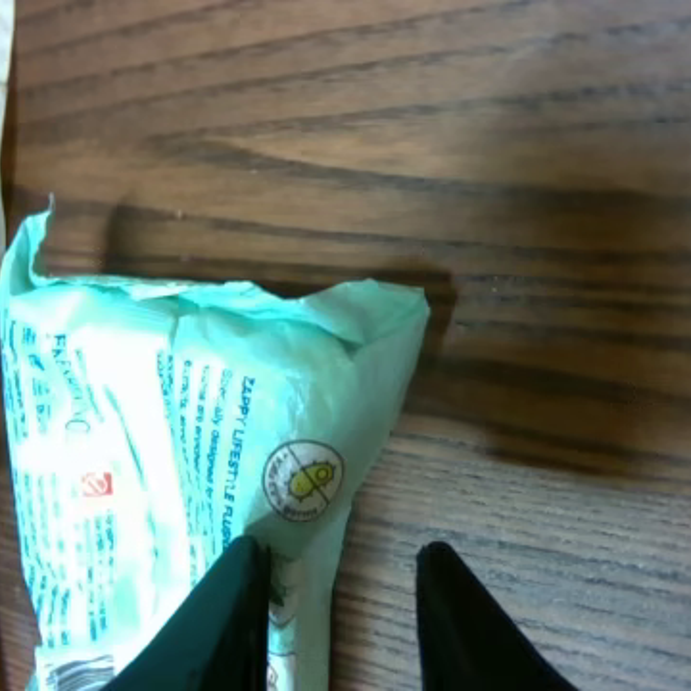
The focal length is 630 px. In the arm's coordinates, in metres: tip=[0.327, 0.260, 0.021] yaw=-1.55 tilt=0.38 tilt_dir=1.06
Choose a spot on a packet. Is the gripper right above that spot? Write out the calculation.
Packet: at (202, 394)
Spot straight below the gripper: (405, 489)
Error right in the picture ≈ -0.022 m
Error up in the picture ≈ 0.027 m
Picture right, in the arm's axes = (cos(yaw), sin(yaw)) = (cos(-1.55), sin(-1.55)) = (0.021, -1.000)
Picture up, in the arm's axes = (-sin(yaw), cos(yaw)) = (1.000, 0.021)
Move = error right × picture right + error up × picture up = -0.022 × (0.021, -1.000) + 0.027 × (1.000, 0.021) = (0.027, 0.023) m
New position = tip + move = (0.327, 0.260) + (0.027, 0.023) = (0.354, 0.283) m
Distance to move = √(0.027² + 0.023²) = 0.035 m
Lined up (within 0.02 m)? 0.035 ≥ 0.02, so no
